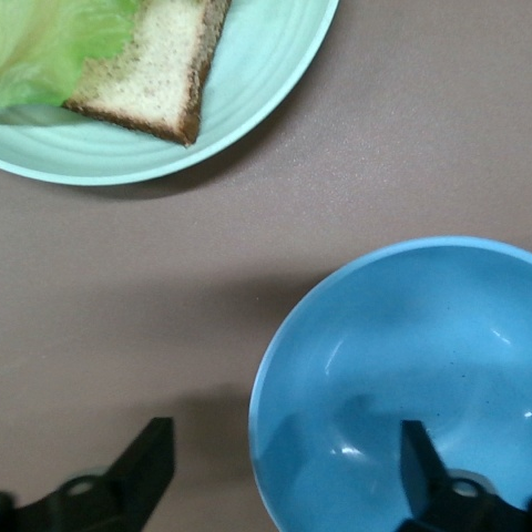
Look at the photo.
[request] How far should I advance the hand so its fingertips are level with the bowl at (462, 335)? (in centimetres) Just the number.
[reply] 1.9
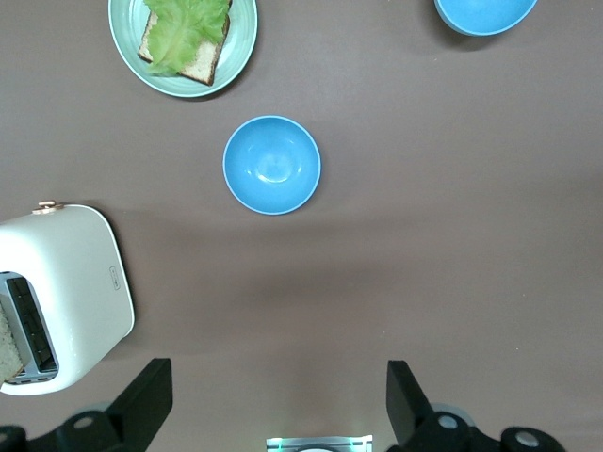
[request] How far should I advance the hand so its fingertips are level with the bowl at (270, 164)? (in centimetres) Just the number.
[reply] 38.2
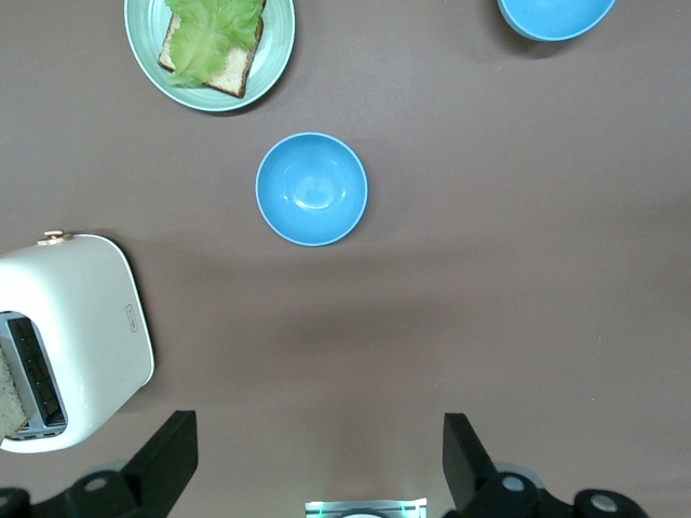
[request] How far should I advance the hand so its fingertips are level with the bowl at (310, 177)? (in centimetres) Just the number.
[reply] 38.0
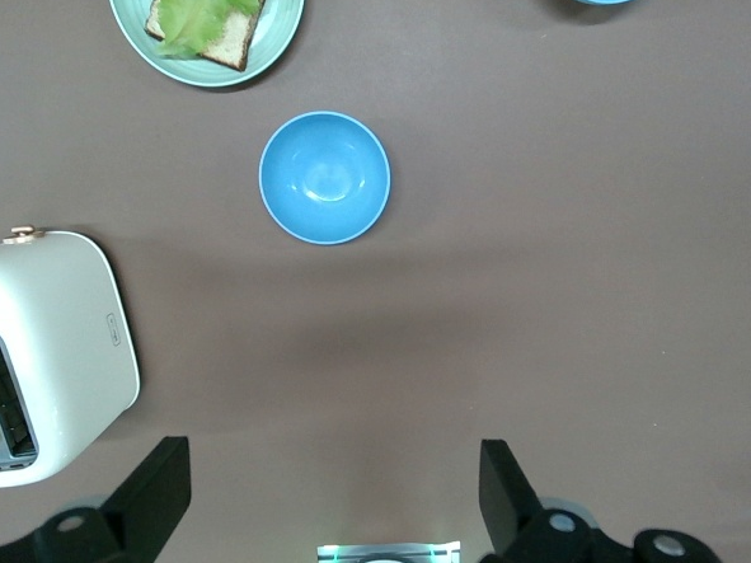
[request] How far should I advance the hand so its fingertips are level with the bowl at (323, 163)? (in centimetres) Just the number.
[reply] 38.2
